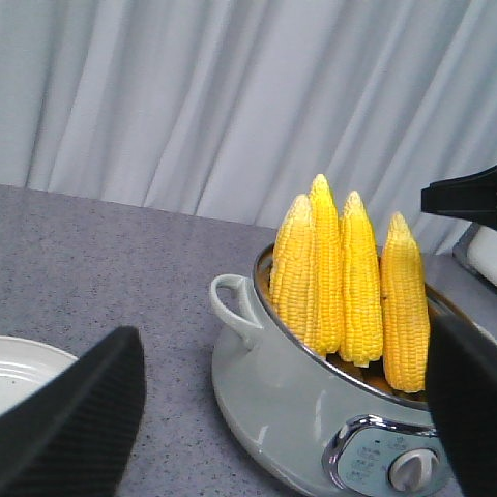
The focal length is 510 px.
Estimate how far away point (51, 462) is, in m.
0.07
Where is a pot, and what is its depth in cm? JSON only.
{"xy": [329, 434], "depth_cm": 37.9}
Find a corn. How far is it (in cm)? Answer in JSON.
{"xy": [403, 276], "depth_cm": 51.4}
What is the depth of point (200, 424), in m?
0.46
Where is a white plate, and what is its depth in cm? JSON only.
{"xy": [7, 368], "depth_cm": 41.7}
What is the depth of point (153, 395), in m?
0.47
